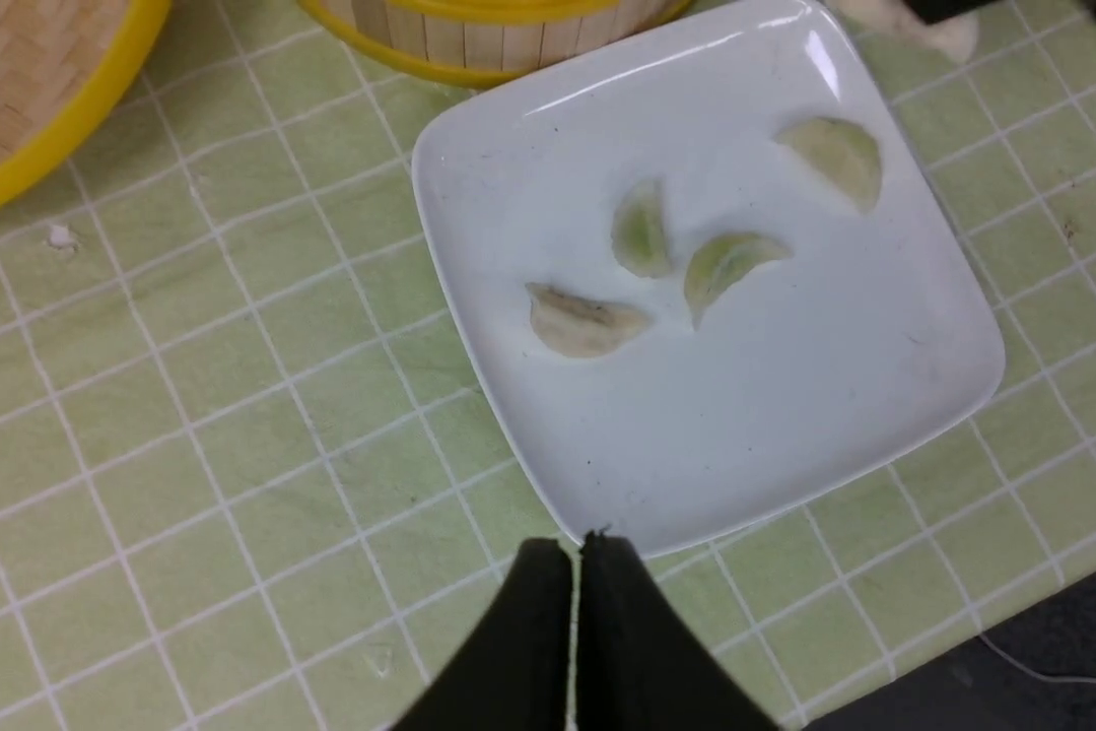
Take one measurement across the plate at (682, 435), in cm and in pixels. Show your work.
Physical size ≈ 23.7 cm
Opposite edges: (606, 48), (802, 502)
Apparent size = sqrt((802 - 606)^2 + (502 - 48)^2) = 495 px
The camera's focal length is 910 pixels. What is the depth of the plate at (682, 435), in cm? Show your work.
Distance from the camera = focal length * physical size / apparent size = 910 * 23.7 / 495 = 43.6 cm
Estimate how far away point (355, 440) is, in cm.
42.0
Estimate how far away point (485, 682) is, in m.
0.08
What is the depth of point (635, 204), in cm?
44.5
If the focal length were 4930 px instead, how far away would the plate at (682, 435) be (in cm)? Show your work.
Distance from the camera = focal length * physical size / apparent size = 4930 * 23.7 / 495 = 236.0 cm
